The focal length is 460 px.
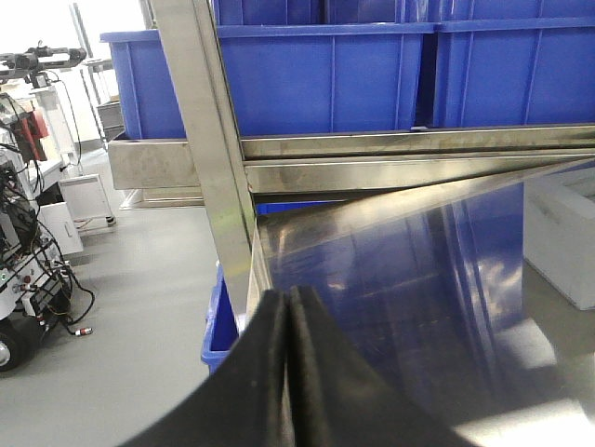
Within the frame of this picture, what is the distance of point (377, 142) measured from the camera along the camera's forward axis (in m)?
0.662

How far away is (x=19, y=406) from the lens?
5.008ft

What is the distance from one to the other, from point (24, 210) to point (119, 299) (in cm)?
53.6

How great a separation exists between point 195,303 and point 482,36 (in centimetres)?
155.7

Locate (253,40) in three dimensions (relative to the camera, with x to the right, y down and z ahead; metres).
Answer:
(-0.050, -0.229, 0.639)

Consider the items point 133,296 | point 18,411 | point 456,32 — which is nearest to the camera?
point 456,32

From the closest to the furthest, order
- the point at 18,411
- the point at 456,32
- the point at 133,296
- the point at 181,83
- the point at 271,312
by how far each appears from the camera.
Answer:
the point at 271,312, the point at 181,83, the point at 456,32, the point at 18,411, the point at 133,296

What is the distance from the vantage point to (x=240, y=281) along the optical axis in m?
0.682

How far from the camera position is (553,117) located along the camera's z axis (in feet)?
2.305

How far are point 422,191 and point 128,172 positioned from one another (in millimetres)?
412

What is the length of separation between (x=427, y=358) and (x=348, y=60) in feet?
1.525

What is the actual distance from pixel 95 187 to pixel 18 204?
827 mm

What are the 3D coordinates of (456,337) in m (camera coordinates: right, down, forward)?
(0.127, 0.100, 0.351)

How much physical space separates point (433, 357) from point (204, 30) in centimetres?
45.0

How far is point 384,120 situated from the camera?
712 millimetres

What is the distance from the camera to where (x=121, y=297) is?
2057mm

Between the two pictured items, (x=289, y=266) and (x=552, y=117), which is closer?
(x=289, y=266)

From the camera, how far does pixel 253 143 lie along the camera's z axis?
25.80 inches

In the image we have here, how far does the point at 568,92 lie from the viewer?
688 millimetres

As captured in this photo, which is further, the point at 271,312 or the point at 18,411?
the point at 18,411

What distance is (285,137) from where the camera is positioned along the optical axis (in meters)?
0.657

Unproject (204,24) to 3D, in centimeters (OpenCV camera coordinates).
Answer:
(-10.3, -22.1, 56.3)
